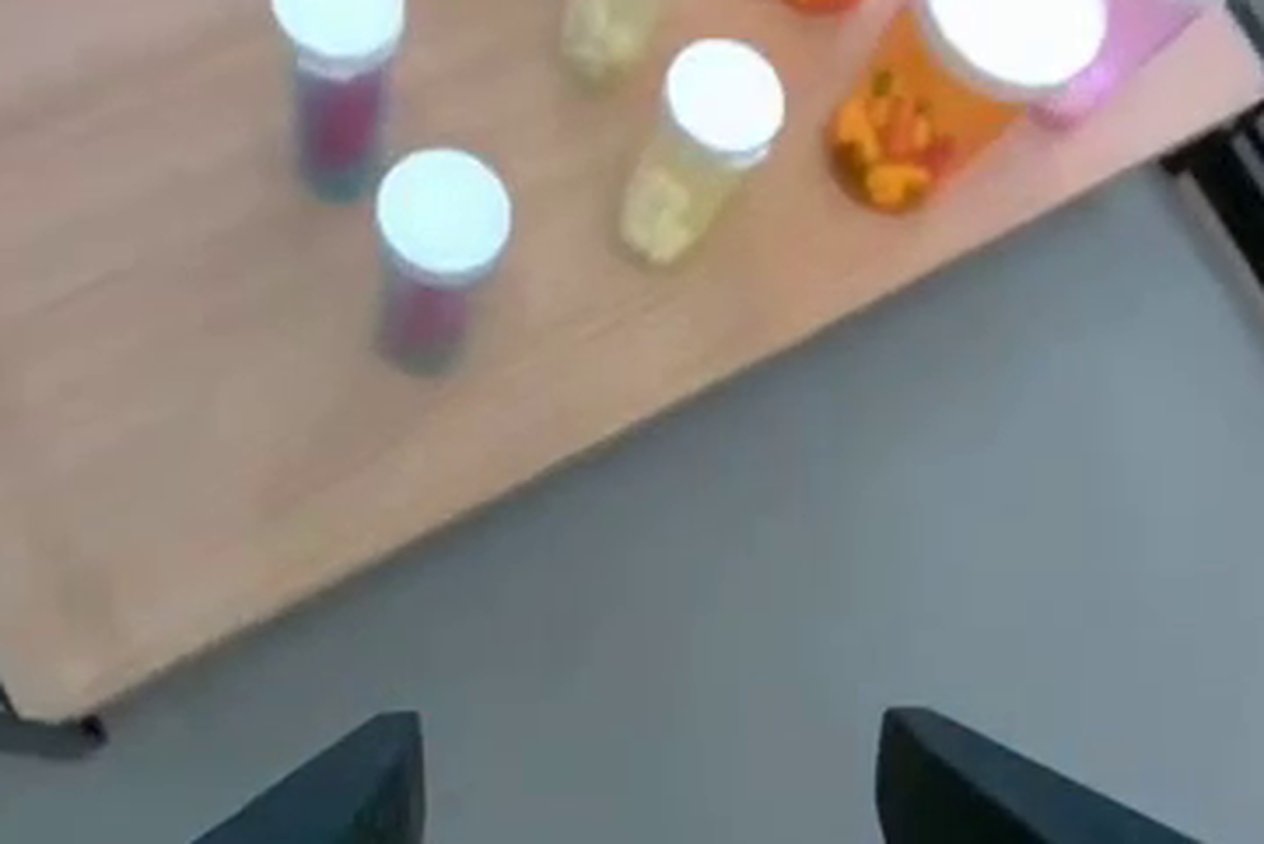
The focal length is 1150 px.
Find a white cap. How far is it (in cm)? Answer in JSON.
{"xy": [442, 197], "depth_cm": 22.4}
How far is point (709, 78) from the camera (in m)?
0.241
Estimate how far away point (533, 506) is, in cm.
32.8
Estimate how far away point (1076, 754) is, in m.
0.344
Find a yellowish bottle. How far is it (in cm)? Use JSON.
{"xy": [614, 12], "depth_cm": 27.7}
